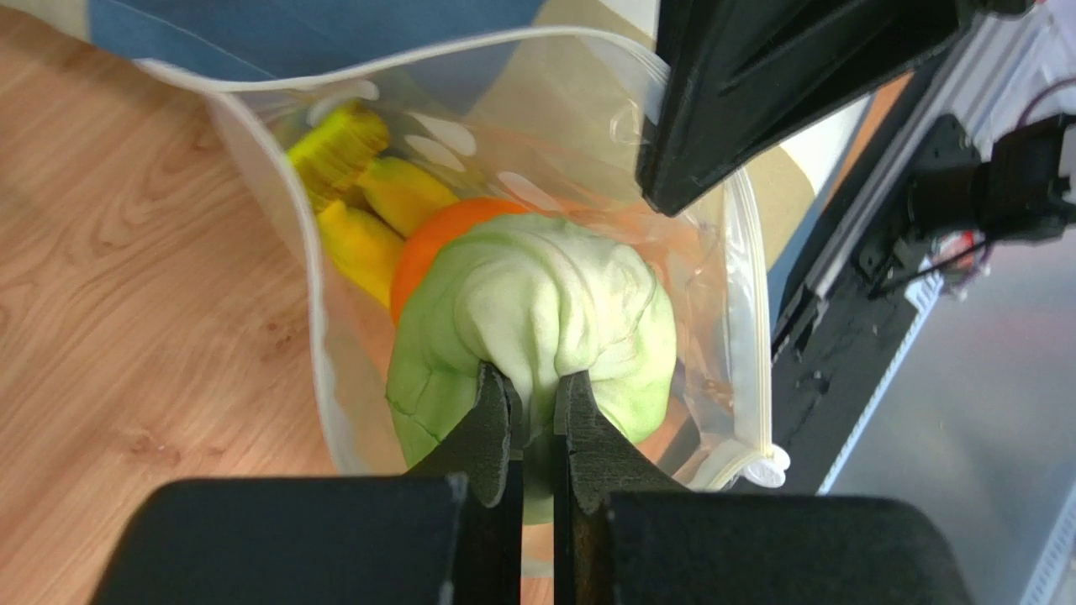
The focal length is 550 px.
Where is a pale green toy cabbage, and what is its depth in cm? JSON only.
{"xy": [544, 309], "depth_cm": 12.3}
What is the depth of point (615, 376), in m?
0.137
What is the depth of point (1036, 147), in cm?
40.2
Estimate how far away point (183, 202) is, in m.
0.304
